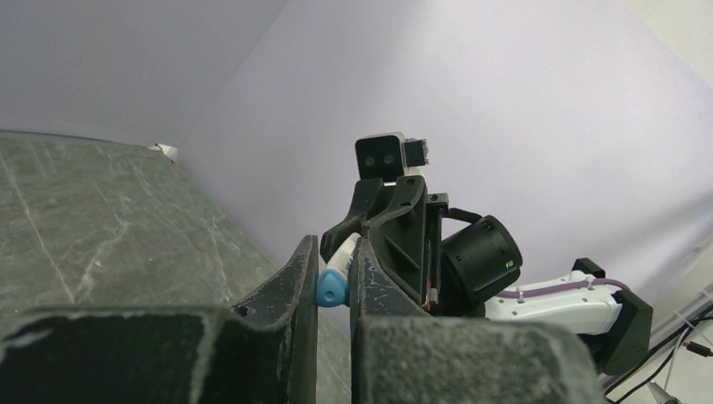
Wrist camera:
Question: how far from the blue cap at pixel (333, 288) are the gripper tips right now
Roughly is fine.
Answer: Approximately 0.03 m.

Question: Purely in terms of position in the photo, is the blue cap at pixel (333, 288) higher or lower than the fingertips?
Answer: Lower.

